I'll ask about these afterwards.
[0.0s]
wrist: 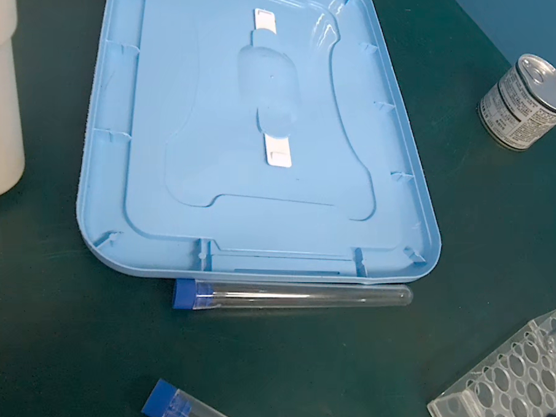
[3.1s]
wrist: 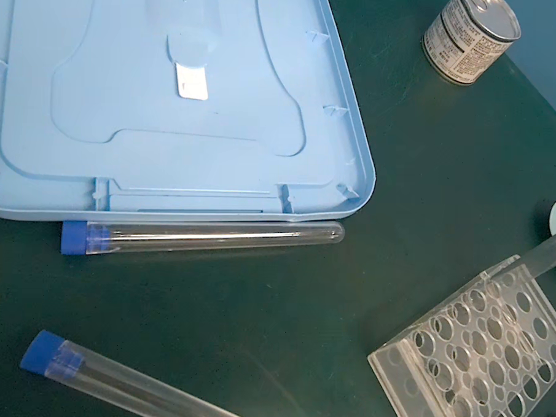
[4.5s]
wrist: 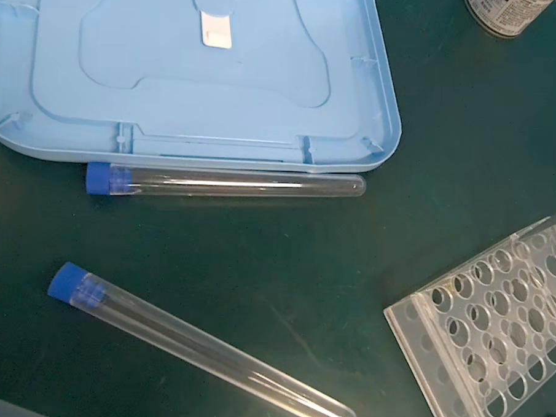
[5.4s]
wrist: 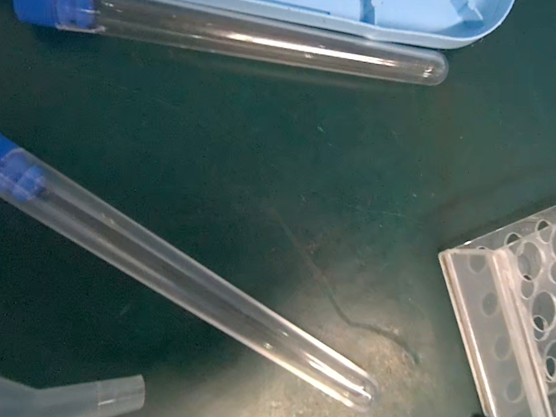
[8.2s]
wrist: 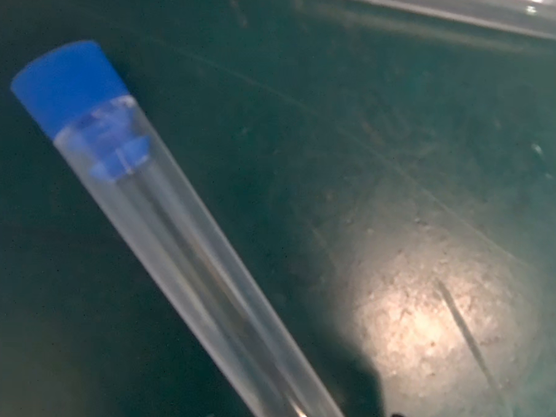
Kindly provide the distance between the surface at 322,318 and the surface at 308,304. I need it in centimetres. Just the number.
0.4
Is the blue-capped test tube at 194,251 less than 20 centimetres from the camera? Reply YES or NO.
YES
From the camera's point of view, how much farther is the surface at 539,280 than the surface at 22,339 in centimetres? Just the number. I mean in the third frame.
4.5
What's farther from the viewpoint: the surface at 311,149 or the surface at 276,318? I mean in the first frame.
surface at 311,149
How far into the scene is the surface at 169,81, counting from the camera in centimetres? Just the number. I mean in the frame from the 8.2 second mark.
8.6
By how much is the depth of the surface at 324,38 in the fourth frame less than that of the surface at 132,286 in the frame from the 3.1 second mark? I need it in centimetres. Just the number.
5.6
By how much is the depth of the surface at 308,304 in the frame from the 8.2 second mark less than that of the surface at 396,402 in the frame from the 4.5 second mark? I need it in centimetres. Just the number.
13.5
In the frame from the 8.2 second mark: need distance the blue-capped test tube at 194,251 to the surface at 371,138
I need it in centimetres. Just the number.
4.4
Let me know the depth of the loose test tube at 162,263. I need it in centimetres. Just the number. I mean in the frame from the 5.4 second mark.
15.4
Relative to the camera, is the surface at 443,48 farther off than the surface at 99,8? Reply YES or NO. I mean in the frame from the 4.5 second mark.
YES
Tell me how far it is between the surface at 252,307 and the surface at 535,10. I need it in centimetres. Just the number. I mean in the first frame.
54.3
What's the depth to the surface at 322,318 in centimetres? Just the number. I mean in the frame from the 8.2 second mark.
9.4
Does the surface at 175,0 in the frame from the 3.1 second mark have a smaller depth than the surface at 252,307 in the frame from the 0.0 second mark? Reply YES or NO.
NO
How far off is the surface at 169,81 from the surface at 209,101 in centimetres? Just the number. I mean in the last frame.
0.8
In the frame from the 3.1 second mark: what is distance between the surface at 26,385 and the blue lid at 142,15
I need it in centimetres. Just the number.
21.9
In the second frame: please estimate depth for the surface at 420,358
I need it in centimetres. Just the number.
22.2
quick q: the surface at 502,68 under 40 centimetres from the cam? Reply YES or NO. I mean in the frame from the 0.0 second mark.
NO
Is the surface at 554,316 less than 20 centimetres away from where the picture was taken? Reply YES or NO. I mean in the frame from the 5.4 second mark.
YES
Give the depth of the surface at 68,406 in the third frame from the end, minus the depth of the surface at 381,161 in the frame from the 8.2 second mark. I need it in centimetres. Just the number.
10.6
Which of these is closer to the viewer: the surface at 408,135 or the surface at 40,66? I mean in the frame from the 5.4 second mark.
surface at 40,66
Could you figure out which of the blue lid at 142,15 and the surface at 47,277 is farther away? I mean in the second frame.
blue lid at 142,15
